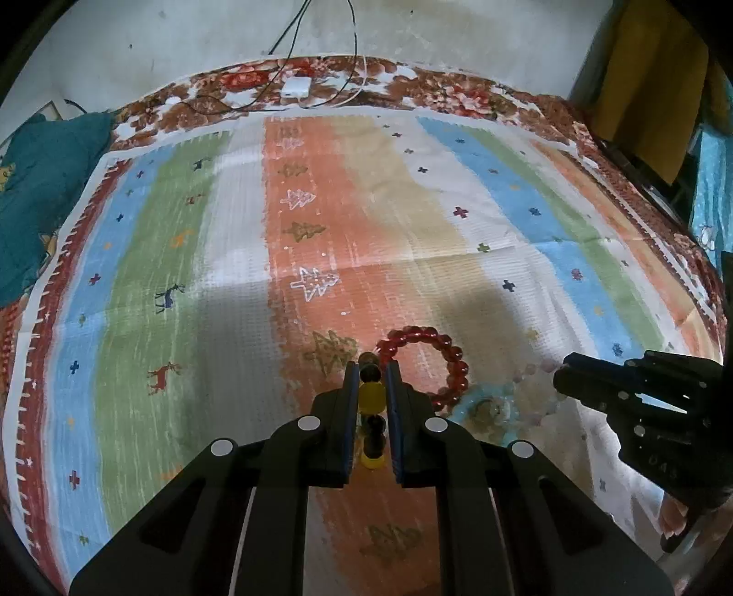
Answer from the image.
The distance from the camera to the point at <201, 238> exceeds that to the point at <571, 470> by 9.4 centimetres.
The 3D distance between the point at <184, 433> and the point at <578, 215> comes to 63.2 centimetres.
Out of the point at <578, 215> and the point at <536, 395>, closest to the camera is the point at <536, 395>.
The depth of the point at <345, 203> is 31.7 centimetres.
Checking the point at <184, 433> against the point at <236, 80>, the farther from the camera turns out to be the point at <236, 80>.
